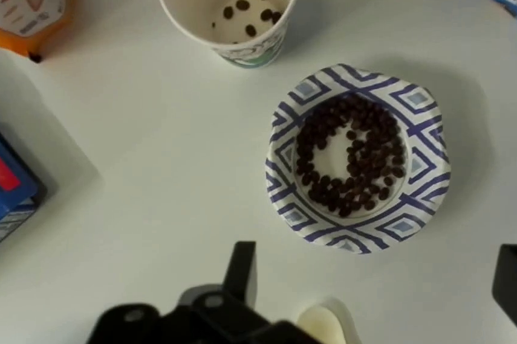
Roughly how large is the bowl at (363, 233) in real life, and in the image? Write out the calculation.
Actual span: about 14.3 cm
Edges: (270, 141), (448, 180)
Span in pixels = sqrt((448 - 270)^2 + (180 - 141)^2) = 182 px
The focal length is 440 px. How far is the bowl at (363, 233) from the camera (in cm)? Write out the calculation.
Depth = focal length * actual span / span in pixels = 440 * 14.3 / 182 = 34.6 cm
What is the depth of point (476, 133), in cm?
37.5
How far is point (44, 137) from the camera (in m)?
0.39
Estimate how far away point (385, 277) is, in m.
0.39
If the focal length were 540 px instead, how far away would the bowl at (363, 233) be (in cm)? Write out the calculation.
Depth = focal length * actual span / span in pixels = 540 * 14.3 / 182 = 42.4 cm
